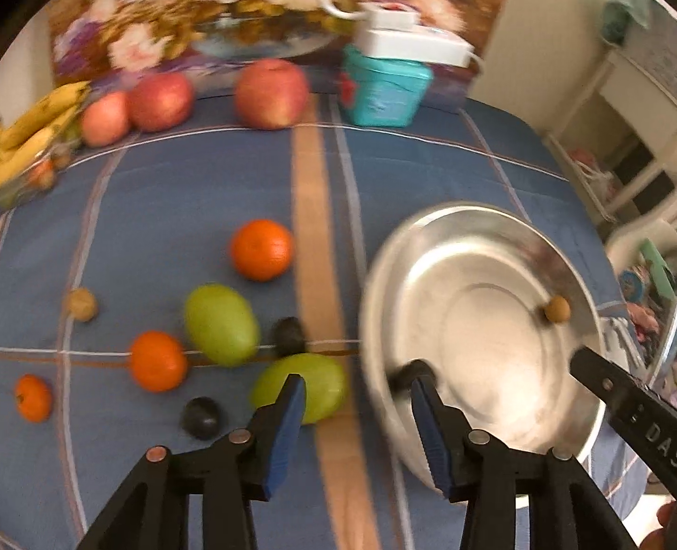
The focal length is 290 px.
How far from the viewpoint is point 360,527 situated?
12.7 centimetres

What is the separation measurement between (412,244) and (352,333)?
0.245ft

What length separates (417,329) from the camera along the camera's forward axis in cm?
19.4

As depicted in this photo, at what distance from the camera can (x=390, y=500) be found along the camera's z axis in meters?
0.138

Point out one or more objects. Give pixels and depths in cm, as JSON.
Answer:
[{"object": "teal box", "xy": [383, 93], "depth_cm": 25.6}]

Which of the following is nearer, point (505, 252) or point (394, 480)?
point (394, 480)

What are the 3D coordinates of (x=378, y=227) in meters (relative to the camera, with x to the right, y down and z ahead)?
(0.031, -0.038, 0.223)

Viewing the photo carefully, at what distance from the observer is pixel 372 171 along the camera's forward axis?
0.251 meters

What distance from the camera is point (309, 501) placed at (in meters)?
0.133

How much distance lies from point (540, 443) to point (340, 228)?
0.240 m

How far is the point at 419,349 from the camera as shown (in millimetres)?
187

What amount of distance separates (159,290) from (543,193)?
0.443 meters

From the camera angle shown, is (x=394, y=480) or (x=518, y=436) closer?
(x=394, y=480)

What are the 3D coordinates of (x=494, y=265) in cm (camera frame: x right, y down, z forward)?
(13.8, -1.1, 23.1)

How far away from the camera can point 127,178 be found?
218 millimetres

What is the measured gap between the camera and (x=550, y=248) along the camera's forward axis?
219 mm

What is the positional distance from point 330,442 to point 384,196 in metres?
0.193

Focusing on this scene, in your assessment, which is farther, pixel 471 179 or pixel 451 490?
pixel 471 179
